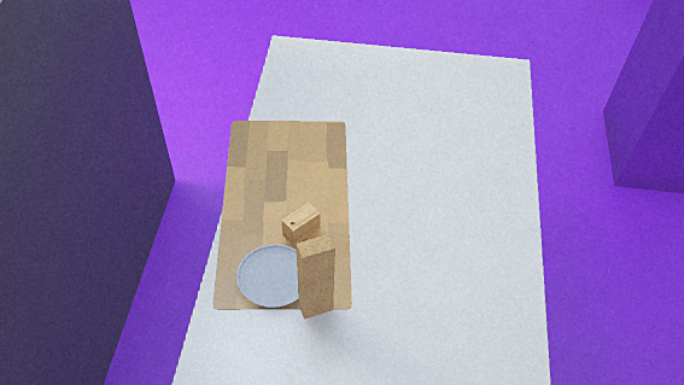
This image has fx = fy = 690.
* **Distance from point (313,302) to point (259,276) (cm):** 13.4 centimeters
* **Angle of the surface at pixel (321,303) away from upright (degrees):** 0°
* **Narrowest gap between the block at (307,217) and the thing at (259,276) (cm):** 1.0 centimeters
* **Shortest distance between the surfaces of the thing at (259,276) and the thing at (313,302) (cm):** 0.7 centimeters
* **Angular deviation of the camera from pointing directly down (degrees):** 40°
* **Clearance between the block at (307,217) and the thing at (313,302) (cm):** 12.4 centimeters
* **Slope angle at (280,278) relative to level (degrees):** 0°
